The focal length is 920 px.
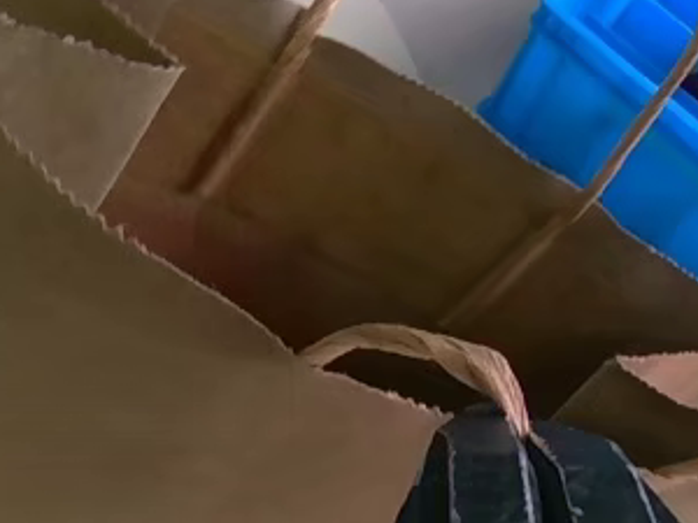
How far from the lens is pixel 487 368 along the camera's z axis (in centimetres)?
10.4

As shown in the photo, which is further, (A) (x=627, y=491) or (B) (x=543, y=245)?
(B) (x=543, y=245)

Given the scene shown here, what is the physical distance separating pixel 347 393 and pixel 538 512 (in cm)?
4.8

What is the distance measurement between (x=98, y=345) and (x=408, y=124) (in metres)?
0.113

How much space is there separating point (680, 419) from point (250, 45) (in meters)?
0.118

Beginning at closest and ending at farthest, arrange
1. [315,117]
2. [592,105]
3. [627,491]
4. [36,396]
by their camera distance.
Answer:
[627,491], [36,396], [315,117], [592,105]

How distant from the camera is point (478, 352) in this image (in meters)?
0.109

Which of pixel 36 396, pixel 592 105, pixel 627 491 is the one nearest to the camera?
pixel 627 491

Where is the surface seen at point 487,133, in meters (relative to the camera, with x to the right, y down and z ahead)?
(0.032, -0.029, 0.213)

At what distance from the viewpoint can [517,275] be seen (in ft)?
0.727

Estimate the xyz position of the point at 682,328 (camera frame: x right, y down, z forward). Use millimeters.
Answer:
(81, 16, 215)

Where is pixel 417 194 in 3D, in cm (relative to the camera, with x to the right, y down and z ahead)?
(1.6, -1.6, 21.8)

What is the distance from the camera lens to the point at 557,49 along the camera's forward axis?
0.405 meters

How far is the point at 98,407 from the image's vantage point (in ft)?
0.401

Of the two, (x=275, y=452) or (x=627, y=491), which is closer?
(x=627, y=491)

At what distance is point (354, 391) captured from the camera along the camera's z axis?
0.116 metres

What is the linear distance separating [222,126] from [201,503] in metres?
0.107

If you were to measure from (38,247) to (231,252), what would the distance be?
128mm

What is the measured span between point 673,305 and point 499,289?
0.139ft

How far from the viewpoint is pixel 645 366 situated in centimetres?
15.3

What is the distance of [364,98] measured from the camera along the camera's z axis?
0.210 m

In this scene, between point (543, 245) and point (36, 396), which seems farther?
point (543, 245)

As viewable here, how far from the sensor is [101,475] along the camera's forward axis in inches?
5.10
